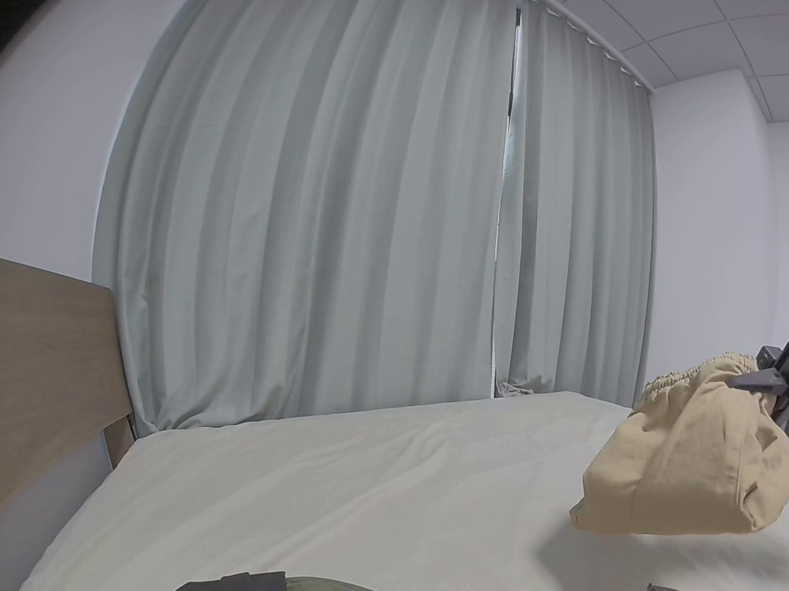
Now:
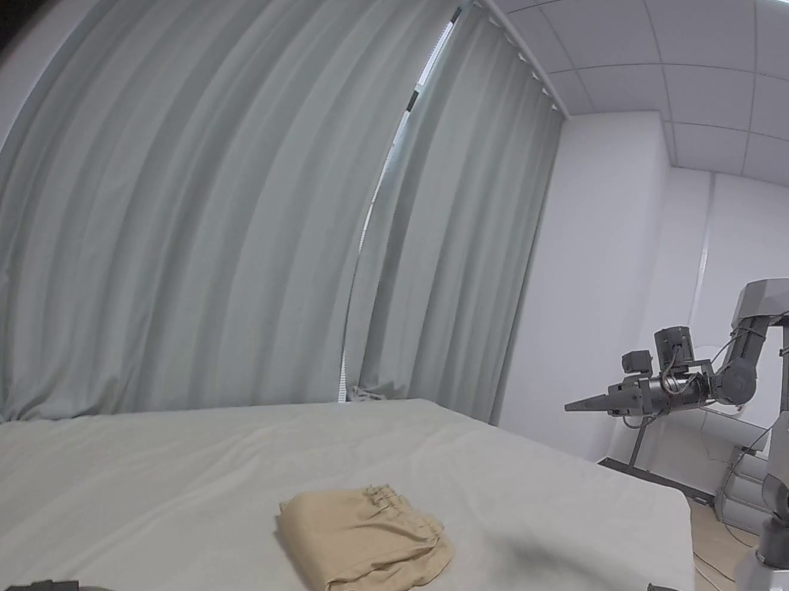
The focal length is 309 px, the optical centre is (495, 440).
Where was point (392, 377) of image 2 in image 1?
[539, 371]
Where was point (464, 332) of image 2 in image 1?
[602, 321]
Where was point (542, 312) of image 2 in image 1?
[674, 293]
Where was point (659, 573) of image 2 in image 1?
out of view
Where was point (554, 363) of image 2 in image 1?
[694, 345]
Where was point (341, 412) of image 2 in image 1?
[500, 406]
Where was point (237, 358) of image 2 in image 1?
[396, 363]
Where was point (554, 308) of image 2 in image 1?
[686, 287]
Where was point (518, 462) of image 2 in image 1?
hidden
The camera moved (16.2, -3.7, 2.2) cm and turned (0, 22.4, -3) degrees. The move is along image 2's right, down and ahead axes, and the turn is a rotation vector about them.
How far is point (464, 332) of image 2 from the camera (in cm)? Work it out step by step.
Same point in image 1: (602, 321)
Lens distortion: too large to triangulate
Estimated depth ≈ 185.1 cm
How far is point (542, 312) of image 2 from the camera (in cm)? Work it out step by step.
Same point in image 1: (674, 293)
Lens distortion: too large to triangulate
Estimated depth ≈ 216.0 cm
